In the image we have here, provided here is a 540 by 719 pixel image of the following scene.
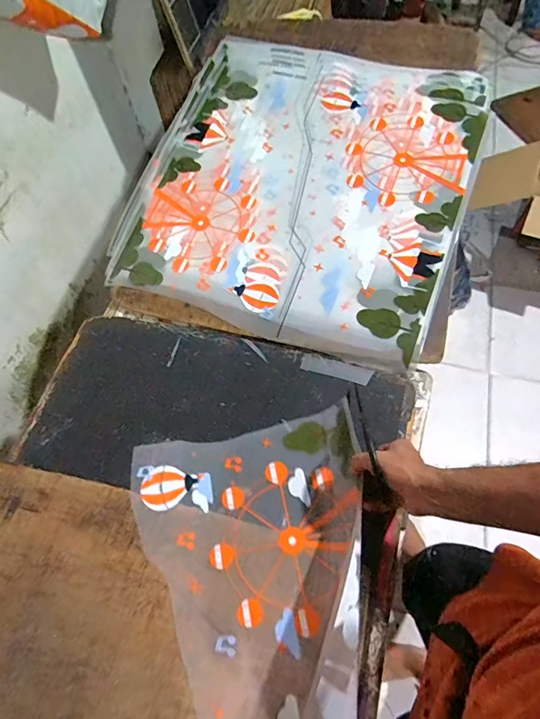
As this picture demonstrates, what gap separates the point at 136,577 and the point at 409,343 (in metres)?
0.540

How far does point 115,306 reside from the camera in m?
0.810

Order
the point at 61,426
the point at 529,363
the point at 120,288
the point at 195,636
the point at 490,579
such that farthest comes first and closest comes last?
the point at 529,363 → the point at 120,288 → the point at 61,426 → the point at 195,636 → the point at 490,579

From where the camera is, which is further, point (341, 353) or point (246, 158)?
point (246, 158)

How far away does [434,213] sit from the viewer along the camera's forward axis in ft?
2.568

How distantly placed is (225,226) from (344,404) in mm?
420

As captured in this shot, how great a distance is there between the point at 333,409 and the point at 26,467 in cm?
48.6

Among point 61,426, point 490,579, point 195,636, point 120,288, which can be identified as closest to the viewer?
point 490,579

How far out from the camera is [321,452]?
2.107 ft

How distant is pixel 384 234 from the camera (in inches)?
30.62

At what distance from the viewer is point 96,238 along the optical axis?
1.297 meters

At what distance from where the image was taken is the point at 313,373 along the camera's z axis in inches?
27.99

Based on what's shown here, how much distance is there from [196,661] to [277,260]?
62.3 centimetres

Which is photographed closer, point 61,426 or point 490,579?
point 490,579

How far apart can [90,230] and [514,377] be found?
147.7 cm

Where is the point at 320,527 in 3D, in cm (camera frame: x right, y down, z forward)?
(7.0, 23.4, 59.2)

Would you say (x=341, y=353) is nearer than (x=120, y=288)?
Yes

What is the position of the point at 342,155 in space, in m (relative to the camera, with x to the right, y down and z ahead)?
(0.143, -0.404, 0.841)

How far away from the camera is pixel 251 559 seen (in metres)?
0.581

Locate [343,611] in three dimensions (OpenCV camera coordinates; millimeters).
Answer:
(85, 291, 492)

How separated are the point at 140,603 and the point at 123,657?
0.060 meters

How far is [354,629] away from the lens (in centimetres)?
48.6

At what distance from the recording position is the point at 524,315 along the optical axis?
5.307ft
